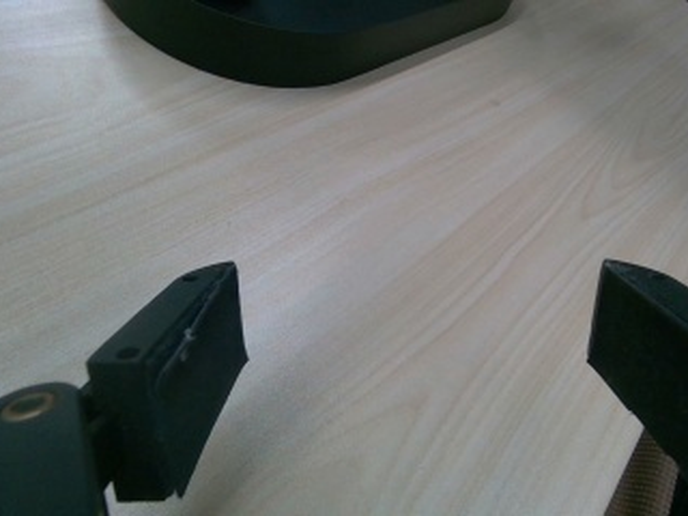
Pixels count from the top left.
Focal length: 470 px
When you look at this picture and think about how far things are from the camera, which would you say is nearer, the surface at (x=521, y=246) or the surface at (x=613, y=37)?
The surface at (x=521, y=246)

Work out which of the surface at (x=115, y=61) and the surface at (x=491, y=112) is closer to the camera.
The surface at (x=115, y=61)

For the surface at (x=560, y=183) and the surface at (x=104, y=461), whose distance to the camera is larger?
The surface at (x=560, y=183)

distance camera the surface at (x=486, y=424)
About 16.0 cm

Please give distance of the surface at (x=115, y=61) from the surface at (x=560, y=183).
About 21.8 cm

